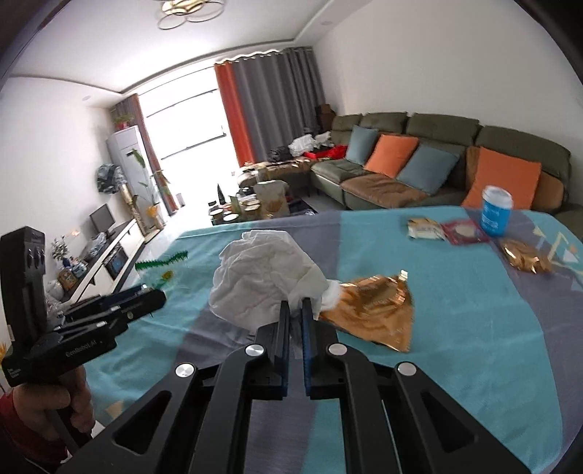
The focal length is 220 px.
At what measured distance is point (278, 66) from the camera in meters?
2.733

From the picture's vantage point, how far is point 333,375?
0.217 ft

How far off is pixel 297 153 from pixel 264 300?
9.825 feet

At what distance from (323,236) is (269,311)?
25.8 centimetres

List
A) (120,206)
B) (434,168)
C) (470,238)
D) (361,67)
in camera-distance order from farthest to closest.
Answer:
(120,206) > (361,67) > (434,168) > (470,238)

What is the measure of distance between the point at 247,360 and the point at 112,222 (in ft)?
10.432

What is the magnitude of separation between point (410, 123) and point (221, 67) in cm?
303.9

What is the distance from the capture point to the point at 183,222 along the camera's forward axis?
2.951 meters

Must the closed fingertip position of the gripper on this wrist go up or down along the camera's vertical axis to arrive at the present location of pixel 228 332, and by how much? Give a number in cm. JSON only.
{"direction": "down", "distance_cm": 5.4}

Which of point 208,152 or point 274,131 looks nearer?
point 274,131

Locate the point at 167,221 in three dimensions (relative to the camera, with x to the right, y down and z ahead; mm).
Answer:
(-2063, -506, 3212)

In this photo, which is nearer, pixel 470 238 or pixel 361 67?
pixel 470 238

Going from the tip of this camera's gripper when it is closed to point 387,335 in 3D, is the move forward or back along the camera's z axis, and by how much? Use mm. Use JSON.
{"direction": "forward", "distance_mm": 58}

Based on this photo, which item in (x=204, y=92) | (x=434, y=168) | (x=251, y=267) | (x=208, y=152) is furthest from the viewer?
(x=208, y=152)

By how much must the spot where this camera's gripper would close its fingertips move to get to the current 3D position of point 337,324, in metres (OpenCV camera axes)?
(0.042, 0.033, 0.080)

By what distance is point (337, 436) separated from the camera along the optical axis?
125mm

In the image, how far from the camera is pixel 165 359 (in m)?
0.208

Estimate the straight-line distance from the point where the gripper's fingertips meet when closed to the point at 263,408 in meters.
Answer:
0.103

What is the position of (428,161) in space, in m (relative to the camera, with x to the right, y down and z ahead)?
(0.915, -0.621, 1.227)

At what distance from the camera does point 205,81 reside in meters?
2.804

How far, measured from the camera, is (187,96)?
285.8 cm

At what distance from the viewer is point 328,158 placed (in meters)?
2.332

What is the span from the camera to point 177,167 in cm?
358.2

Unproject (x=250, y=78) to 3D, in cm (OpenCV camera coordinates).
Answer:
(-69.0, -279.8, 275.4)

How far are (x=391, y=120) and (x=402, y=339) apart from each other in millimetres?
2162

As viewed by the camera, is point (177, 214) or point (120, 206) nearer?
point (120, 206)

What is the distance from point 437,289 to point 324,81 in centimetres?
392.4
